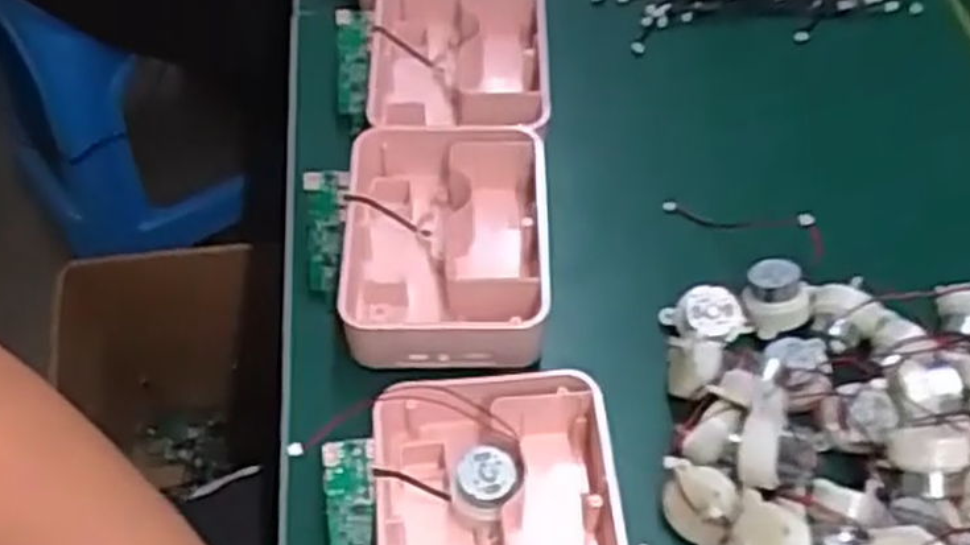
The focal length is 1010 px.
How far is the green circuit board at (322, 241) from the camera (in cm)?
52.2
